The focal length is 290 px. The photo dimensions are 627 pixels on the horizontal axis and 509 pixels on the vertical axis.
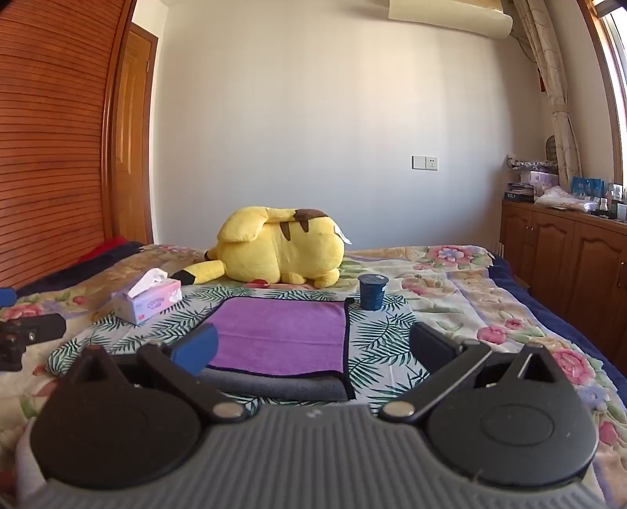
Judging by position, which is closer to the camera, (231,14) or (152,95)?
(231,14)

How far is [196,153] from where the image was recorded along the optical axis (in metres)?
1.788

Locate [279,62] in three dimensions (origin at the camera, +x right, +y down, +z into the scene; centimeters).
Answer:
(-22.9, -126.8, 157.4)

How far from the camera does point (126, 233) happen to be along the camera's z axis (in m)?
1.624

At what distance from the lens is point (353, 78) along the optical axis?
156.2 centimetres

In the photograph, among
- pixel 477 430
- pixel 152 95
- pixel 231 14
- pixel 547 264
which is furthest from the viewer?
pixel 152 95

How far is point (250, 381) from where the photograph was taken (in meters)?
0.356

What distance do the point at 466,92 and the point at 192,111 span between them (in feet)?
6.085

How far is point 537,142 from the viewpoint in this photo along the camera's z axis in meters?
1.472

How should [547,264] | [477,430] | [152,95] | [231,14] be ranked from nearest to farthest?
[477,430] < [547,264] < [231,14] < [152,95]

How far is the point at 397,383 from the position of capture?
1.218 feet

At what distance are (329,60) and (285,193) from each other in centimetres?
93.0

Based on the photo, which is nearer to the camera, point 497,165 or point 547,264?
point 547,264

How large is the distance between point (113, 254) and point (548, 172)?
7.419 ft

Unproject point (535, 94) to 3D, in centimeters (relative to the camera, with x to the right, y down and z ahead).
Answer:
(158.2, -117.3, 137.5)

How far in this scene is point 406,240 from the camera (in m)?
1.787

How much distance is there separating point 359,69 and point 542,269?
5.211 feet

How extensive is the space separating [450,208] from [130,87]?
231.6cm

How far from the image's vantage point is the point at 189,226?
1.931 metres

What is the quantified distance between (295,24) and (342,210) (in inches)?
53.01

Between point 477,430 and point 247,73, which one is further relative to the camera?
point 247,73

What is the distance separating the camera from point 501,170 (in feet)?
5.174

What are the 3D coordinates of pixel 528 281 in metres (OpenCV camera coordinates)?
(1.204, 0.138, 1.312)
